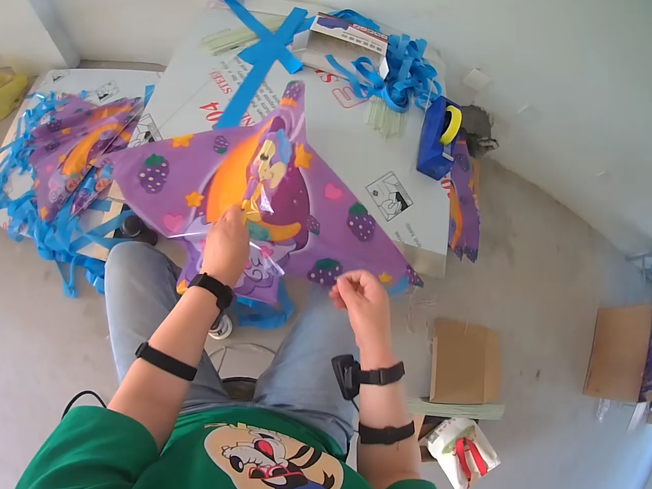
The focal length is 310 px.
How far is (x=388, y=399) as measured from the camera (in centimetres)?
39.9

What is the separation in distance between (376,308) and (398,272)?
256 millimetres

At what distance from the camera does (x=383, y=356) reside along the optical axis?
416 millimetres

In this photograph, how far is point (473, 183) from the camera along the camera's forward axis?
1.148 meters

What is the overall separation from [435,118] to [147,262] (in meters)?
0.746

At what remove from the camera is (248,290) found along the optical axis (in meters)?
0.510

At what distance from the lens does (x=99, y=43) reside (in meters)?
0.893

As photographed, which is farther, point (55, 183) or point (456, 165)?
point (456, 165)

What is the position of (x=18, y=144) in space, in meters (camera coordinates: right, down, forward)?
(-1.245, -0.446, 0.763)

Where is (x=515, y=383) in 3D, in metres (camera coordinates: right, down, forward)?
(0.949, 0.645, 1.199)

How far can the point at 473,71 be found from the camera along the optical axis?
0.928m

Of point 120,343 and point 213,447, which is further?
point 120,343

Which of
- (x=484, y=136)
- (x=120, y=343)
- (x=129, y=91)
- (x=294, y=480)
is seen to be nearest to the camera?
(x=294, y=480)

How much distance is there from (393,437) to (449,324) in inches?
34.56

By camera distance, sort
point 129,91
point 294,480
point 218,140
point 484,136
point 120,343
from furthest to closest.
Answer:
point 484,136 > point 129,91 > point 218,140 > point 120,343 > point 294,480

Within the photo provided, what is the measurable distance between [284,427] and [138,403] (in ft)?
0.789

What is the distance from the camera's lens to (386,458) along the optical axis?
363 mm

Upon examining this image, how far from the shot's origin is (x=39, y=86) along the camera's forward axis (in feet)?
2.747

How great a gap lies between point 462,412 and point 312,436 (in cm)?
89.2

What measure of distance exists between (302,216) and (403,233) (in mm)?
241

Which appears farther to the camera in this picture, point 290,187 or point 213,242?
point 290,187

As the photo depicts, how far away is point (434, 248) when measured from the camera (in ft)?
2.382

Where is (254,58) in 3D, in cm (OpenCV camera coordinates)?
(-16.7, -49.1, 69.8)
